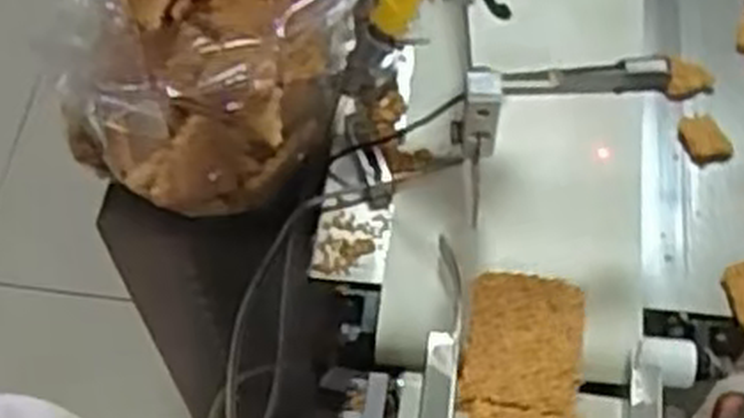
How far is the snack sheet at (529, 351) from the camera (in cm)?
61.4
